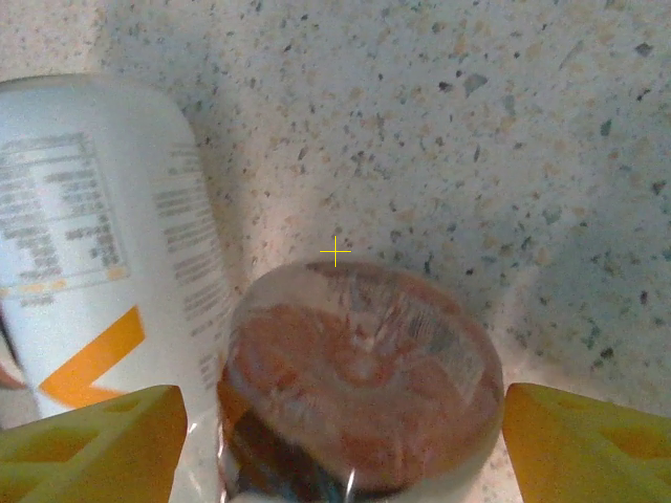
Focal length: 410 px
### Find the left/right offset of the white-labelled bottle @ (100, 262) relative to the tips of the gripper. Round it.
Left: 6 centimeters

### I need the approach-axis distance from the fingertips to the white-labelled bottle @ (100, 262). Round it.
~3 centimeters

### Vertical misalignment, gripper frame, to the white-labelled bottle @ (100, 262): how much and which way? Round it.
Up: 2 centimeters

